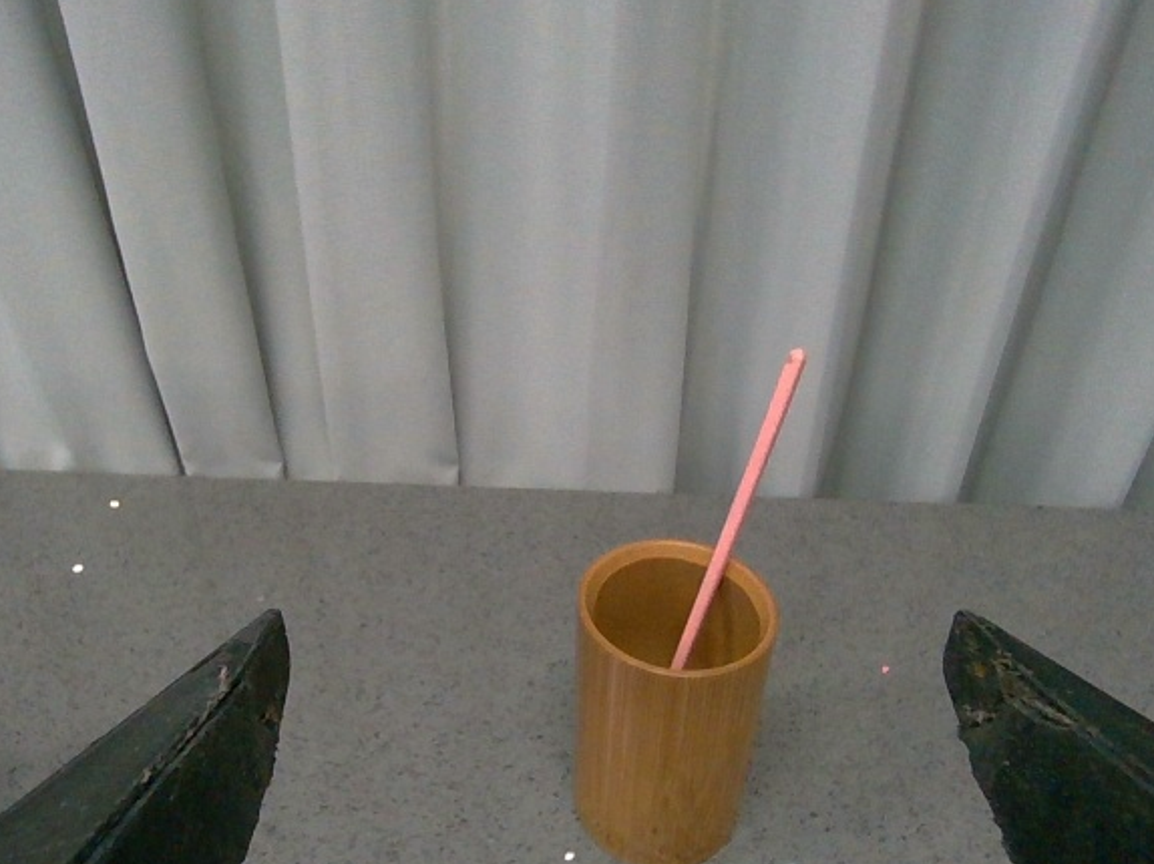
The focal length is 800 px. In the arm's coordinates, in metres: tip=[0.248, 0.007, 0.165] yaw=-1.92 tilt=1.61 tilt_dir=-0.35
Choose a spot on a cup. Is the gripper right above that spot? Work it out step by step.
Cup: pixel (666, 734)
Where the gripper would land: below the picture
Gap right in the picture ≈ 0.038 m
Gap up in the picture ≈ 0.147 m
Picture right, in the arm's axes = (cos(yaw), sin(yaw)) = (cos(-1.92), sin(-1.92)) = (-0.342, -0.940)
Picture up, in the arm's axes = (-sin(yaw), cos(yaw)) = (0.940, -0.342)
Move = gap right · picture right + gap up · picture up = 0.038 · (-0.342, -0.940) + 0.147 · (0.940, -0.342) = (0.125, -0.086) m
Target = tip + move = (0.248, 0.007) + (0.125, -0.086) = (0.373, -0.079) m
Length of the move = √(0.125² + (-0.086)²) = 0.152 m
Lined up (within 0.02 m)? 0.152 ≥ 0.02, so no
